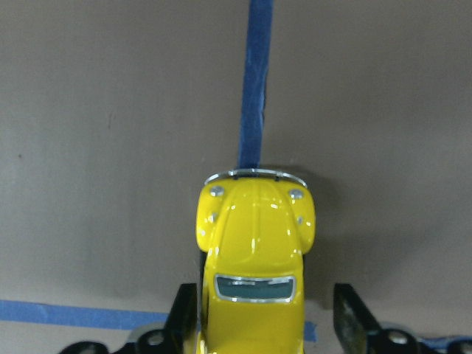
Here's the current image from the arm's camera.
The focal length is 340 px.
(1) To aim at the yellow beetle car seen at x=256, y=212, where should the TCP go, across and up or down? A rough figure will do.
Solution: 5 mm left and 48 mm up
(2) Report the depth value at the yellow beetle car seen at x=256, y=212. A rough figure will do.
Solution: ~129 mm
